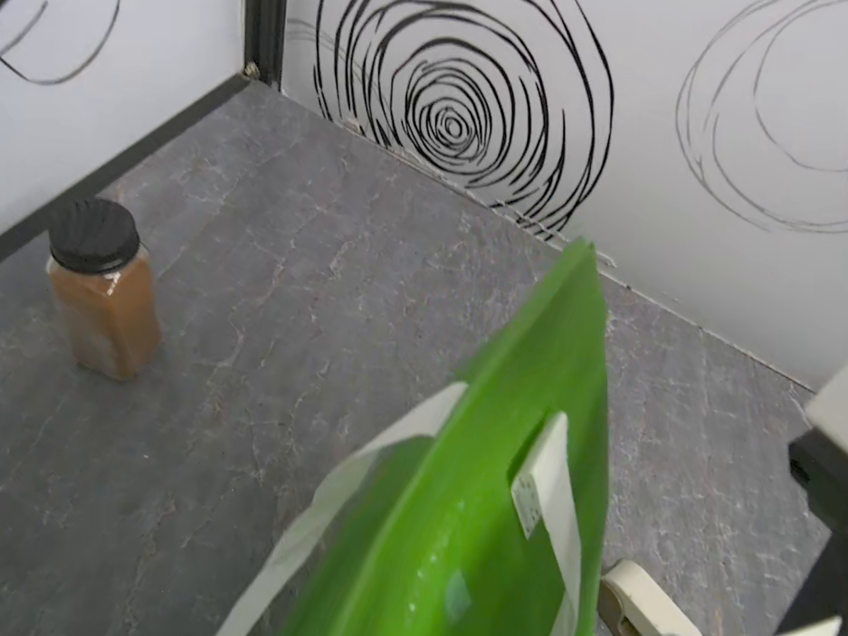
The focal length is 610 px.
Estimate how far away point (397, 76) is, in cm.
60.8
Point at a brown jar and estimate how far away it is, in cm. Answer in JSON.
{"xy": [102, 278], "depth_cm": 33.1}
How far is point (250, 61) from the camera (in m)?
0.632
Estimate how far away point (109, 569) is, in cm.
33.0
